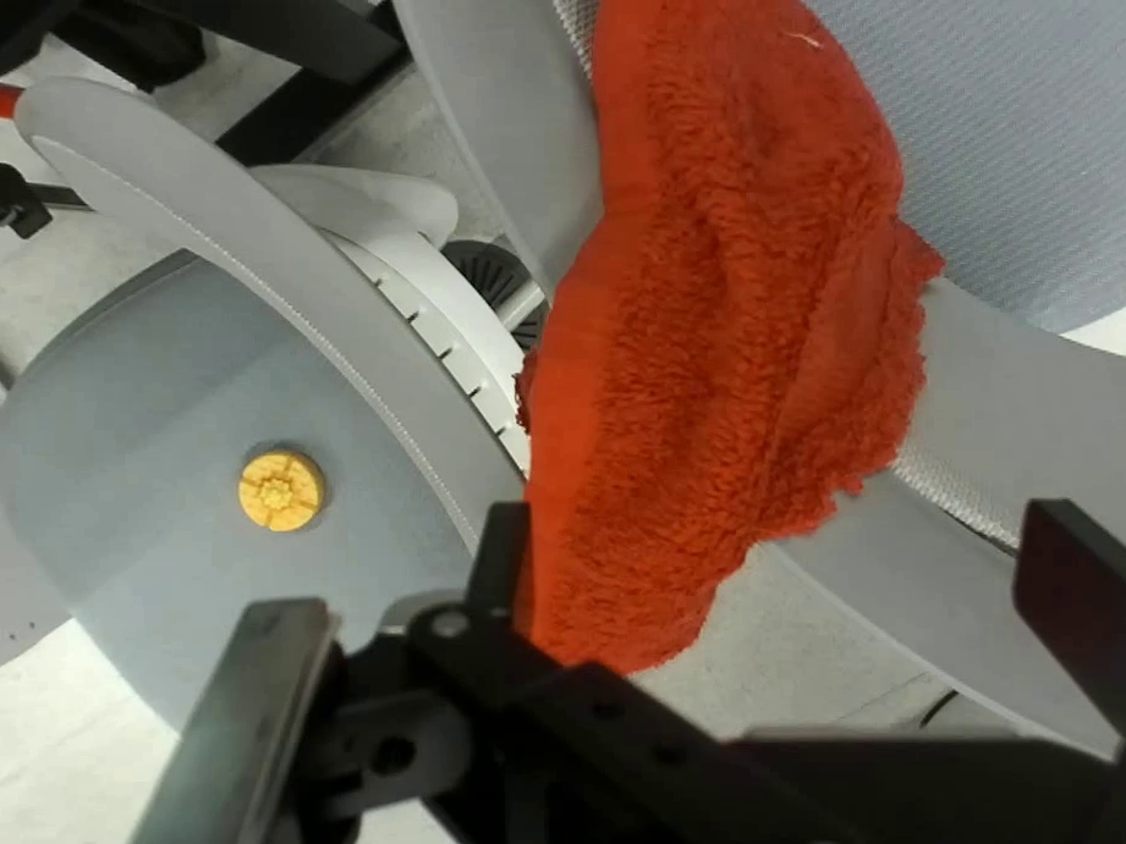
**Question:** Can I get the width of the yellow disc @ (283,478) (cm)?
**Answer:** I'd say 7.4 cm.

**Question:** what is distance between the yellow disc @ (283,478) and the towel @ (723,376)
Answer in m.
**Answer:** Close to 0.659 m.

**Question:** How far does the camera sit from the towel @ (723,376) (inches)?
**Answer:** Roughly 8.1 in from the viewpoint.

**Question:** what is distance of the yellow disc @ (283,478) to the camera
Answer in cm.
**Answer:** I'd say 78.2 cm.

